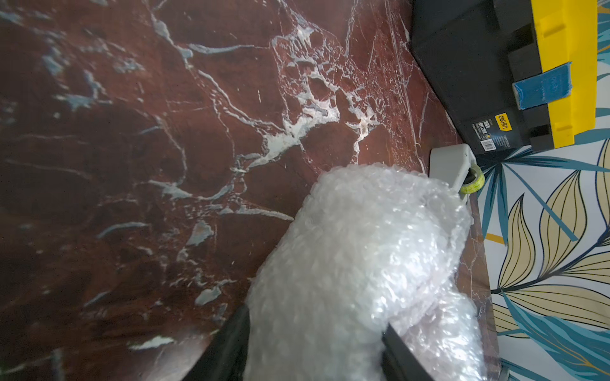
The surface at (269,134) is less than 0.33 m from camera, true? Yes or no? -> yes
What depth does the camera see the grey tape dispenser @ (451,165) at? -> 0.314 m
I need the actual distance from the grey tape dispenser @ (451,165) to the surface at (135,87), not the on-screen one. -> 0.367 m
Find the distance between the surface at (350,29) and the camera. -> 0.238 m
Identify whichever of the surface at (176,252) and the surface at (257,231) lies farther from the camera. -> the surface at (257,231)
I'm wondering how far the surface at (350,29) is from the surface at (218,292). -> 0.271 m
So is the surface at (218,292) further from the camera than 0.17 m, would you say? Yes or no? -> no
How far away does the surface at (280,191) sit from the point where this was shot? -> 0.154 m
